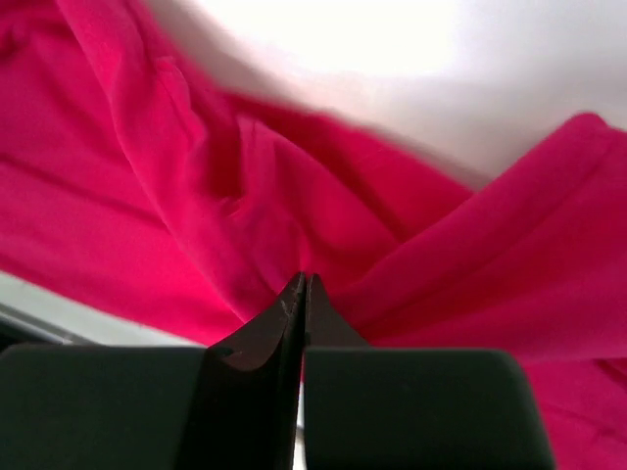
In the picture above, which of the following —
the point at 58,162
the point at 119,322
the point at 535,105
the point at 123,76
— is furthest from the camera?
the point at 119,322

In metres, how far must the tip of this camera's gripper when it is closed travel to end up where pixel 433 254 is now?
0.07

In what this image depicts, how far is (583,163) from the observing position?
0.17 m

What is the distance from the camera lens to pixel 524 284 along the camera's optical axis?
0.19m

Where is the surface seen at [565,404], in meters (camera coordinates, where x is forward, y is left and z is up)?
(0.226, -0.145, -0.103)

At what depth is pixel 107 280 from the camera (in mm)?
282

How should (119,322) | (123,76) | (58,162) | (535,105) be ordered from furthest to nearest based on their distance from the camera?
(119,322) → (58,162) → (123,76) → (535,105)

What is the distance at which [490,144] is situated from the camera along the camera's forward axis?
17.6cm

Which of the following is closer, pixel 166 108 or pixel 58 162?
pixel 166 108

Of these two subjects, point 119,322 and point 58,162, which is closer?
point 58,162

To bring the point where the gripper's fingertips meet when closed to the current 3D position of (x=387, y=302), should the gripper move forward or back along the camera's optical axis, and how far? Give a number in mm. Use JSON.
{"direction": "forward", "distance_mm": 50}

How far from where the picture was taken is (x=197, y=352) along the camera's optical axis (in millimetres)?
34

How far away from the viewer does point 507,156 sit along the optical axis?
0.581 feet

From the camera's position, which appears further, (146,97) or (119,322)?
(119,322)

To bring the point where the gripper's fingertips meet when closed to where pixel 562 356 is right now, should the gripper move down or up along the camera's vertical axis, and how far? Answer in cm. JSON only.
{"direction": "down", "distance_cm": 4.4}

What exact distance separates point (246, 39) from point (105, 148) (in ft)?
0.40

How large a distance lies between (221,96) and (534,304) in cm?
18.9

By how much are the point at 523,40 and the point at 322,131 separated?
0.09 meters

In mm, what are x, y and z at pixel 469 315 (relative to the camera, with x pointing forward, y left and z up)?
(198, -76, -43)

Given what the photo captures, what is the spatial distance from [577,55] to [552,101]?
0.061ft

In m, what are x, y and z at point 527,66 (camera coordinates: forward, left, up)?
(0.158, -0.085, 0.069)

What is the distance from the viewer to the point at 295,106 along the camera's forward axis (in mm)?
191

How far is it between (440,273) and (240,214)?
0.11 meters

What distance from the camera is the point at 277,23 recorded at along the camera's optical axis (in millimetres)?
174

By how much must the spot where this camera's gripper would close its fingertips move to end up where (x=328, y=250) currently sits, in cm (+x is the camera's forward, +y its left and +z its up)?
(6.2, -0.9, 0.9)

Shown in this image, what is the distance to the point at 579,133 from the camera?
0.16 meters

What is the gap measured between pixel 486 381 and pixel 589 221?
185mm
